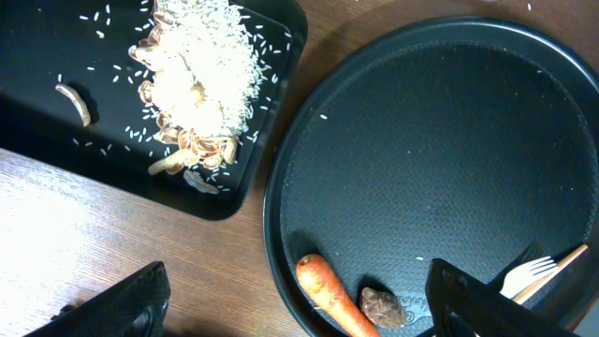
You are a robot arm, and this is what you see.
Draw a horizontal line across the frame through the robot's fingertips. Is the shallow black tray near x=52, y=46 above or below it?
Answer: In the frame, the shallow black tray near x=52, y=46 is above the robot's fingertips.
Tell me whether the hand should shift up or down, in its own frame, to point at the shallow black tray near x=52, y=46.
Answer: The gripper should go up.
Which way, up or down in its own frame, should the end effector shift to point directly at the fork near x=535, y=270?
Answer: Shift down.
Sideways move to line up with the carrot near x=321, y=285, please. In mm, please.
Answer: It comes to 20 mm right.
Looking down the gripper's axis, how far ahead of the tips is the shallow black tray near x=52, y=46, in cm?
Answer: Something like 20.3 cm.
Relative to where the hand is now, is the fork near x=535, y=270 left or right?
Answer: Easy: right.
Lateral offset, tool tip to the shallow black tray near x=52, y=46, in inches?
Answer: About 8.2 in left.
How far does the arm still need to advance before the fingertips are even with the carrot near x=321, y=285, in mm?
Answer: Approximately 130 mm.
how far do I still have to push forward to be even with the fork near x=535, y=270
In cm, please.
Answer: 17.2 cm in the pointing direction.
